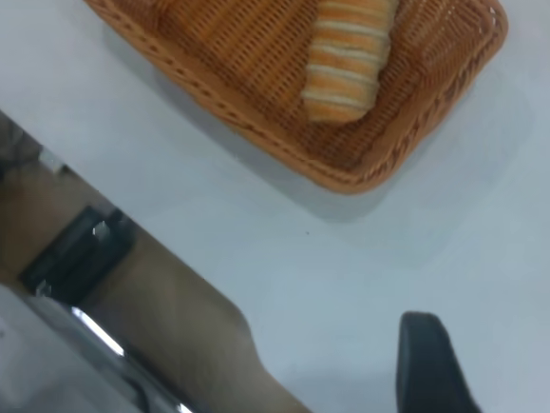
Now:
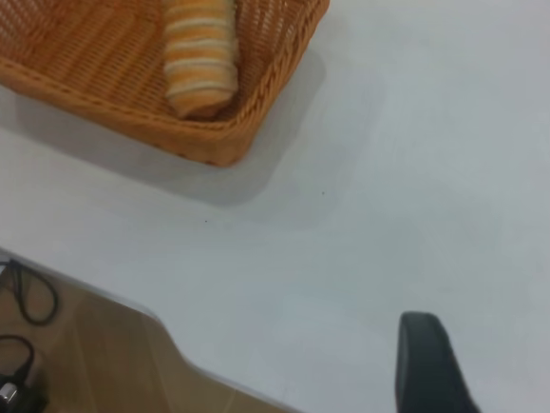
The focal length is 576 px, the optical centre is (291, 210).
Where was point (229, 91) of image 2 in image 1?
[364, 110]
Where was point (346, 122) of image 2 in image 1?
[479, 156]
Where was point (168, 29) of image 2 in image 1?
[319, 24]
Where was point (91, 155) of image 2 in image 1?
[216, 133]
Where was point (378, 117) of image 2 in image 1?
[515, 159]
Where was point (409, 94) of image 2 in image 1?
out of view
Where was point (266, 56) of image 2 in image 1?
[414, 60]
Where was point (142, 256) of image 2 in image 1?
[242, 254]
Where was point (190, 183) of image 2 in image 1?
[303, 188]
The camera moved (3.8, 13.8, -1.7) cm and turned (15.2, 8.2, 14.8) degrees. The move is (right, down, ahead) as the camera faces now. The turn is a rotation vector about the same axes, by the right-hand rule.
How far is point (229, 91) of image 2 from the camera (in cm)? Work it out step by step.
Match in image 1: (364, 110)
Lens distortion: small
Corrected for the turn = (364, 110) rotated by (-15.2, -8.2, -14.8) degrees = (273, 258)
Shift in y = 258 - 91 = 167 px
Pixels from centre = 258 - 210 = 48 px
Depth = (focal length * move down - pixels from centre * move ahead) / shift = (576 * 13.8 - 48 * (-1.7)) / 167 = (7948.8 - (-81.6)) / 167 = 8030.4 / 167 = 48.1 cm
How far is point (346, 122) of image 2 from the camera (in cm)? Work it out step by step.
Match in image 1: (479, 156)
Lens distortion: small
Corrected for the turn = (479, 156) rotated by (-15.2, -8.2, -14.8) degrees = (392, 273)
Shift in y = 273 - 122 = 151 px
Pixels from centre = 273 - 210 = 63 px
Depth = (focal length * move down - pixels from centre * move ahead) / shift = (576 * 13.8 - 63 * (-1.7)) / 151 = (7948.8 - (-107.1)) / 151 = 8055.9 / 151 = 53.4 cm
